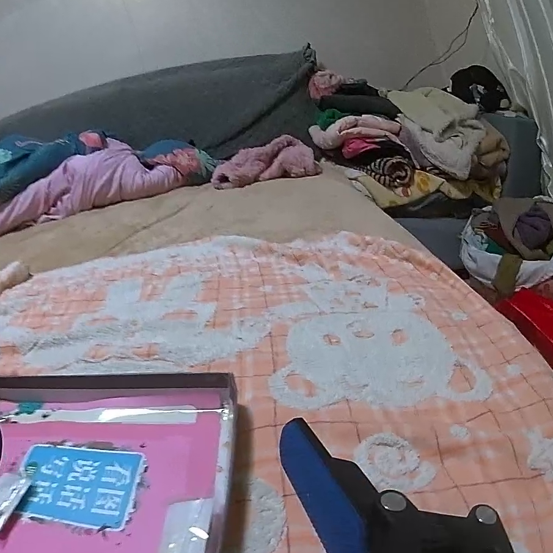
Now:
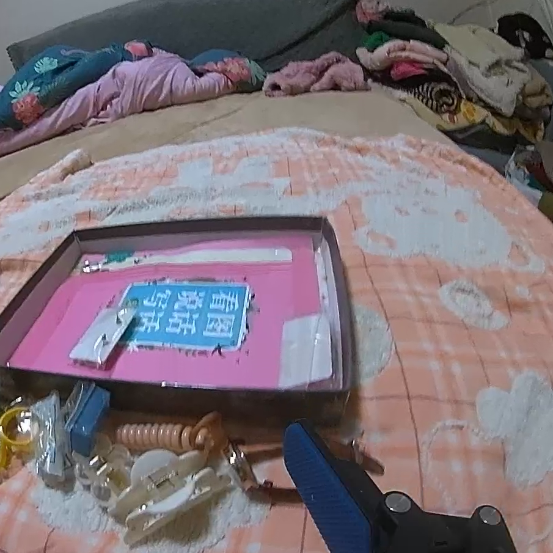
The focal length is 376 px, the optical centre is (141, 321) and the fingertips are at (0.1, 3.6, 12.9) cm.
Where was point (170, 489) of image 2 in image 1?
out of view
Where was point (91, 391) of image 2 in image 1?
out of view
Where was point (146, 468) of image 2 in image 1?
out of view
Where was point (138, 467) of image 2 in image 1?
out of view
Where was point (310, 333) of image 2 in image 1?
[189, 524]
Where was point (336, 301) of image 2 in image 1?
[228, 480]
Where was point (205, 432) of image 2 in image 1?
out of view
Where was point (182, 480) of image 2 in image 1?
out of view
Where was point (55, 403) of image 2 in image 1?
out of view
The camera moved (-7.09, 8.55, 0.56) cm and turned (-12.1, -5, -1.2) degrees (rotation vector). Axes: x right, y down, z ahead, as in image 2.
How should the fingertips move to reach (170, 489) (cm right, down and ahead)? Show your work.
Match in image 1: out of view, so can't triangulate
Estimated depth ≈ 19.6 cm
Right of the camera ≈ 1.6 cm
Down from the camera ≈ 9.4 cm
From the fingertips = (right, down, depth) − fingertips = (1.6, 9.4, 19.6) − (0.1, 3.6, 12.9) = (1.5, 5.8, 6.7) cm
If I closed now, would that point be between the fingertips? no
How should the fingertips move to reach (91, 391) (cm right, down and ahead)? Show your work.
Match in image 1: out of view, so can't triangulate
Estimated depth ≈ 25.0 cm
Right of the camera = (x − centre x) × depth / focal length = (91 − 141) × 25.0 / 376 = -3.3 cm
Down from the camera = (y − centre y) × depth / focal length = (391 − 321) × 25.0 / 376 = 4.7 cm
From the fingertips = (right, down, depth) − fingertips = (-3.3, 4.7, 25.0) − (0.1, 3.6, 12.9) = (-3.4, 1.1, 12.1) cm
If I closed now, would that point be between the fingertips? no
